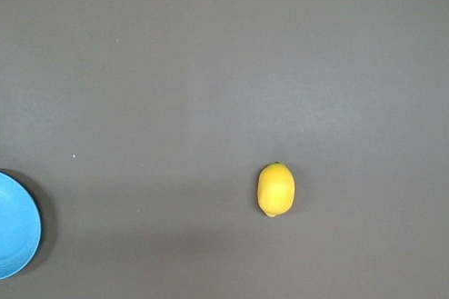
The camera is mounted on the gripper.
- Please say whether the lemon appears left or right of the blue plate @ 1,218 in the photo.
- right
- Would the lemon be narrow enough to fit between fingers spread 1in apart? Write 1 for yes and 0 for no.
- 0
